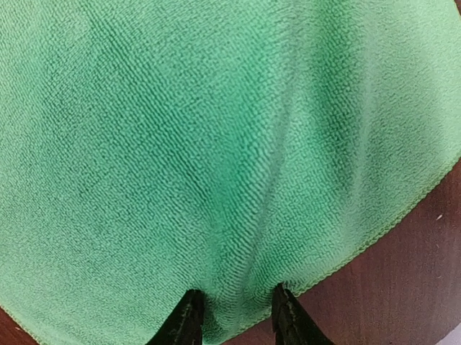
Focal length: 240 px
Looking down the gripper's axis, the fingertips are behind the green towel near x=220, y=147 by 1.3 cm.
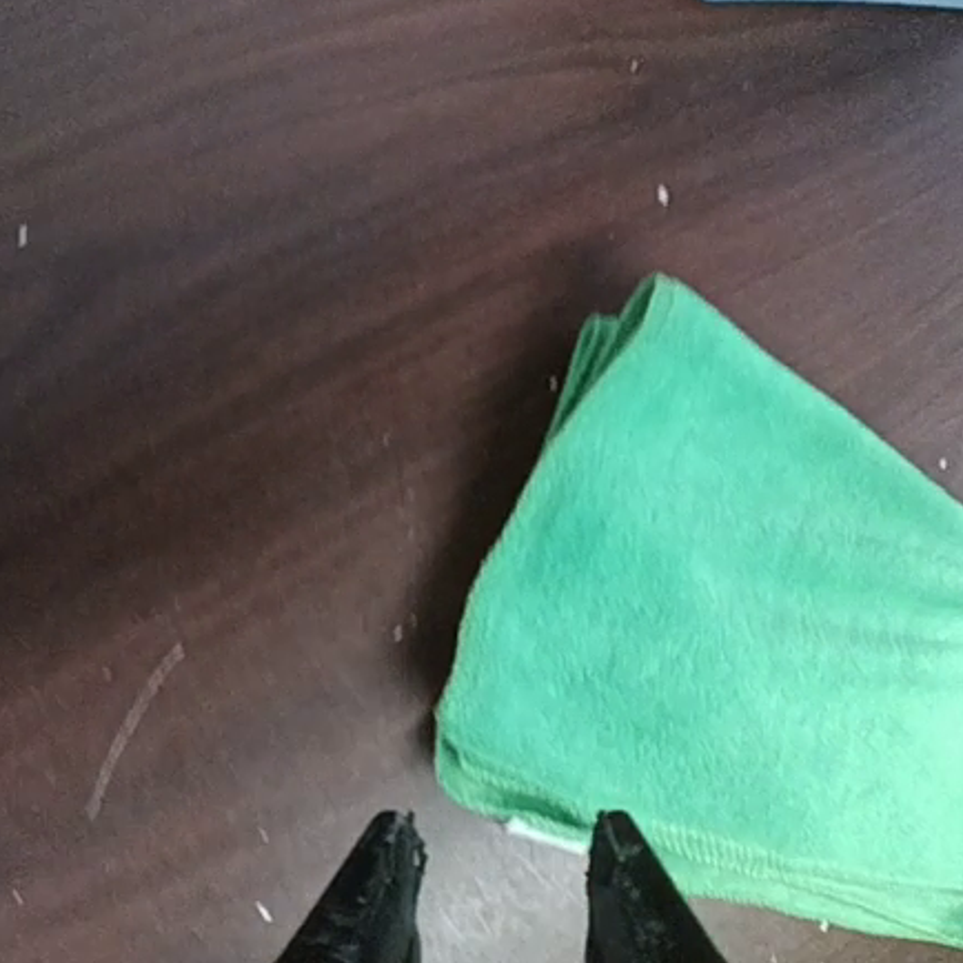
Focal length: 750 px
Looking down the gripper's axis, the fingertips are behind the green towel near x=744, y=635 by 10.0 cm.
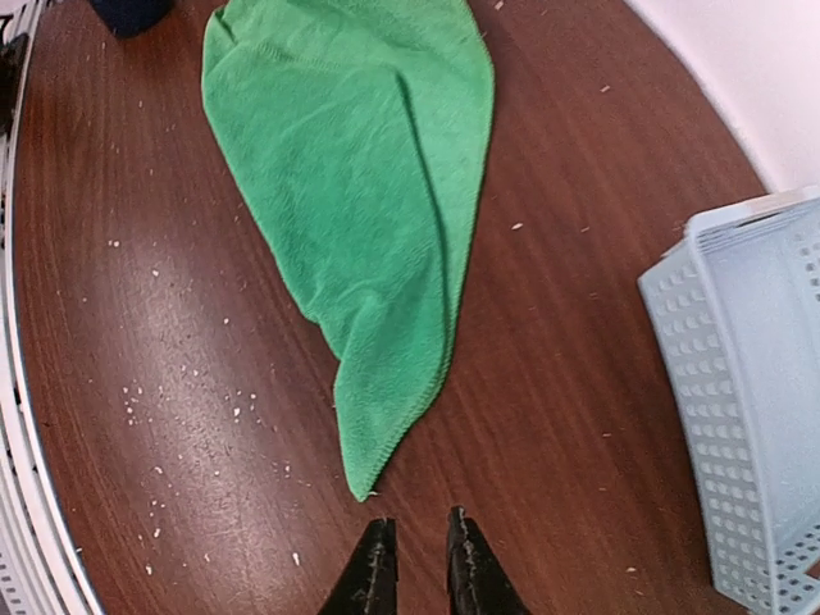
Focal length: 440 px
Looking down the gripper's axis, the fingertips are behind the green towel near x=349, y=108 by 28.9 cm.
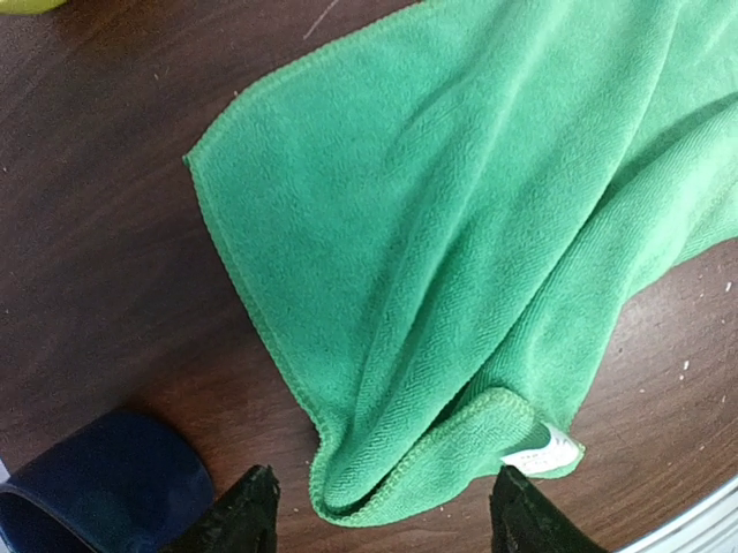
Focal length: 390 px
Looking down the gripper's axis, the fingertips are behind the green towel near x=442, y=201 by 7.7 cm.
